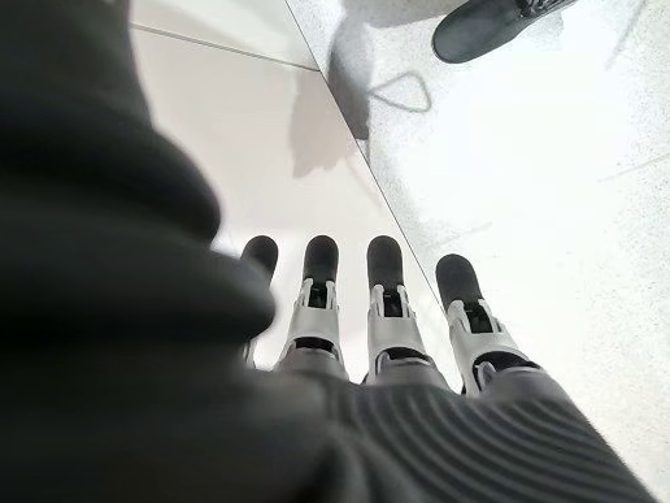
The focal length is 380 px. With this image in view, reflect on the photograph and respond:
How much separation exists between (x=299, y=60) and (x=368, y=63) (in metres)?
0.14

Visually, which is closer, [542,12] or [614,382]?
[542,12]

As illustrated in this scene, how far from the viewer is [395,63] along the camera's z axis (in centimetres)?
52.0

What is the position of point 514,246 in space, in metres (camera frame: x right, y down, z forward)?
(0.251, -0.008, 0.555)

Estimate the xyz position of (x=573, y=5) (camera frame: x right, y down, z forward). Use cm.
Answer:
(26.5, -27.3, 43.5)

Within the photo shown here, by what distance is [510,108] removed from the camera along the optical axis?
0.49 meters

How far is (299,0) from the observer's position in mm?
529

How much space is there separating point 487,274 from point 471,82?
0.878 ft

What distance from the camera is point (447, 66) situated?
505mm

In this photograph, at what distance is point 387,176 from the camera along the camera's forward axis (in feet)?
1.85

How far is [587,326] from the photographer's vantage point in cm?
56.9

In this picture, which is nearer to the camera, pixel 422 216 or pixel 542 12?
pixel 542 12

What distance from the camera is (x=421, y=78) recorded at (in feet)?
1.70

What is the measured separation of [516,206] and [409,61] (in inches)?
9.49

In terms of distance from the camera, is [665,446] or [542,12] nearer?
[542,12]

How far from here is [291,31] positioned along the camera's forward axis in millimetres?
427

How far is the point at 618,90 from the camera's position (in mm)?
453

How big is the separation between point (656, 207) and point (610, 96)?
148 millimetres

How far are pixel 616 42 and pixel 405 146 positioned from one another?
0.25 m

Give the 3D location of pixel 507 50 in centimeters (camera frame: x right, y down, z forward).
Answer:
(20.9, -24.5, 47.5)

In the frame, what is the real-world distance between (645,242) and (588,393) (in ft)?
0.79
